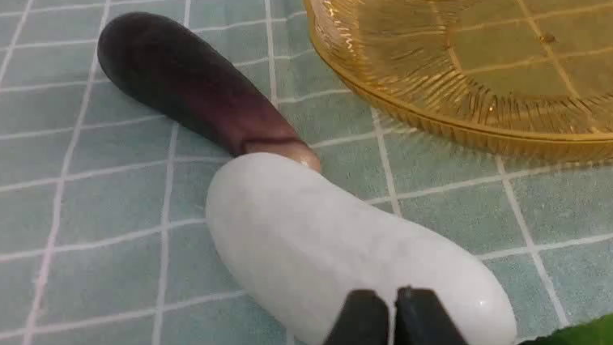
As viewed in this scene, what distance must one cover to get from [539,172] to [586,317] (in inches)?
2.94

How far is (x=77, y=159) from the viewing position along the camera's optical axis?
352 mm

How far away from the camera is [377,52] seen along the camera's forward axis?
1.255 feet

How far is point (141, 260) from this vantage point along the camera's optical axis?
29.9 centimetres

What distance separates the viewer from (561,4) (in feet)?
1.291

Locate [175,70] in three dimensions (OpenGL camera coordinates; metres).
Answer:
(-0.058, 0.046, -0.334)

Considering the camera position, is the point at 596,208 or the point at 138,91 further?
the point at 138,91

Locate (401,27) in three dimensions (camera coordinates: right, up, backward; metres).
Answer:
(0.052, 0.080, -0.398)

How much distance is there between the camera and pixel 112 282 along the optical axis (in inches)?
11.53

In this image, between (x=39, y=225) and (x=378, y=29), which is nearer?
(x=39, y=225)

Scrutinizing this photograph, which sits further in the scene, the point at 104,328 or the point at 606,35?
the point at 606,35

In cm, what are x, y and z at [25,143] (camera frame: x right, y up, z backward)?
(-13.4, 1.4, -36.6)

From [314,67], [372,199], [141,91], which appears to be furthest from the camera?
[314,67]

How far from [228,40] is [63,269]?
16.7 centimetres

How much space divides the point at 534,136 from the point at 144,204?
0.166m

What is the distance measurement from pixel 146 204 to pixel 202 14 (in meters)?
0.158

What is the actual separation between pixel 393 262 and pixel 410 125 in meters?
0.115

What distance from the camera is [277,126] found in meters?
0.311

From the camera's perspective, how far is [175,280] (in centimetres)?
28.9

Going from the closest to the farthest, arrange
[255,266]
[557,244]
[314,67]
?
[255,266] → [557,244] → [314,67]

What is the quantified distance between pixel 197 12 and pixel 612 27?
236 mm

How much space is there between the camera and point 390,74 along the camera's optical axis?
0.367 meters

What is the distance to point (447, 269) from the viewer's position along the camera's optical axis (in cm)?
20.8
